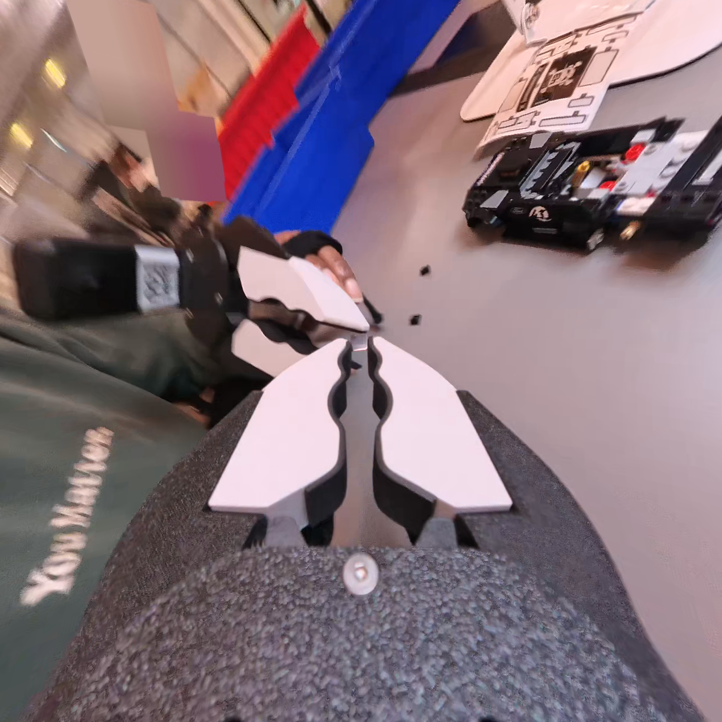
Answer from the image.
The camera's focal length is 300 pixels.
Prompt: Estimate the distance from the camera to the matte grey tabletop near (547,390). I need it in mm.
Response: 171

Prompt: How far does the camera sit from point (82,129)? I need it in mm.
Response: 4138

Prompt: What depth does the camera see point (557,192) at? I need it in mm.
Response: 202

